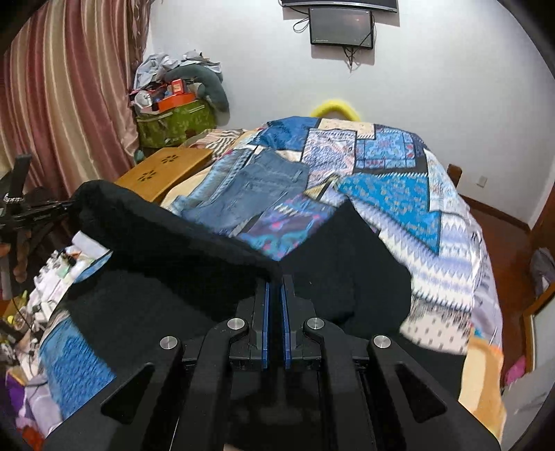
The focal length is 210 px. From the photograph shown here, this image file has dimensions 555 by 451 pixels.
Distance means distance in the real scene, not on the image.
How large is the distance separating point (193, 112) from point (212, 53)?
0.554 metres

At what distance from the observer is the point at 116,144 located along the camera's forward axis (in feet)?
4.164

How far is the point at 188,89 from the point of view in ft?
4.206

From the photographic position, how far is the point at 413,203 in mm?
416

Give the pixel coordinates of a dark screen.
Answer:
[342, 25]

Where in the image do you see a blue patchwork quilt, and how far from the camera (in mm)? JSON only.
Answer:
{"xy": [398, 194], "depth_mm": 406}

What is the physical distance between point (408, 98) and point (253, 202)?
1318 millimetres

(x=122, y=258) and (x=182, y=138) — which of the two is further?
(x=182, y=138)

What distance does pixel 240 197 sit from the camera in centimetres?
52.8

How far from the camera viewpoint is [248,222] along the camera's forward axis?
0.370 m

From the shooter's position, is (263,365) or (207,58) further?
(207,58)

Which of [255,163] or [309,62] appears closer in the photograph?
[255,163]

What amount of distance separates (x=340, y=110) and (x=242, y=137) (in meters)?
0.832

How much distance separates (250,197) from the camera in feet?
1.715

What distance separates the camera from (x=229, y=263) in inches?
5.02

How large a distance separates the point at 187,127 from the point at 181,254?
156.3 centimetres

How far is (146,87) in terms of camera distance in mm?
1336

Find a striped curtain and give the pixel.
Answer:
[69,103]

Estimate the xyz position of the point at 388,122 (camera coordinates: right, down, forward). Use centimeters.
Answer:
(79.8, -73.4, 116.7)

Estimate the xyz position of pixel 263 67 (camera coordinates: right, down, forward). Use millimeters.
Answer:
(-58, -1182, 1222)

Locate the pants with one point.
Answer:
[166, 243]
